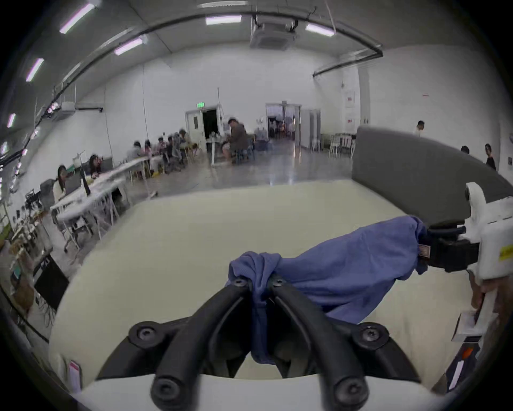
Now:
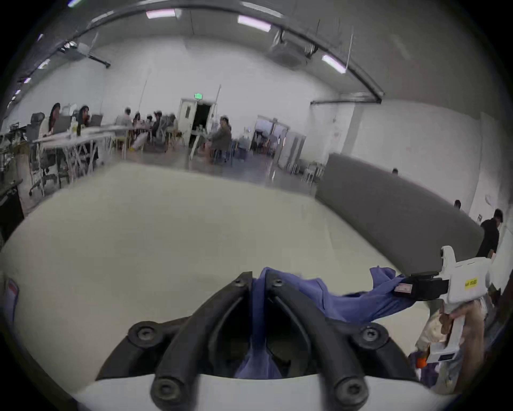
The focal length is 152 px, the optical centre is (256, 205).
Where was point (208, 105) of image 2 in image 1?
[213, 109]
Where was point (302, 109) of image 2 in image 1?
[307, 83]
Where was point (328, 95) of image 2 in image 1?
[327, 63]
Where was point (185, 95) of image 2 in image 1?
[187, 108]
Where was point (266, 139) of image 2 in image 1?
[281, 122]
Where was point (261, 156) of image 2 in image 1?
[282, 140]
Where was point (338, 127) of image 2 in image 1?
[348, 91]
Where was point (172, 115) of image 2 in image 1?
[182, 131]
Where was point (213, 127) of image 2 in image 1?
[226, 129]
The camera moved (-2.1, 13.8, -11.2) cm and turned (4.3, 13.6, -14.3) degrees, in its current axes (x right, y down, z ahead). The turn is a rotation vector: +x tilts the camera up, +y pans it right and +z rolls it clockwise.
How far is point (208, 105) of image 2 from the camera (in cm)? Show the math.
In image 1: (213, 109)
Lens distortion: too large to triangulate
Depth by eye ≈ 545.2 cm
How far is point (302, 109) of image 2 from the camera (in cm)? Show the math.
In image 1: (307, 83)
Lens distortion: too large to triangulate
Depth by eye ≈ 652.1 cm
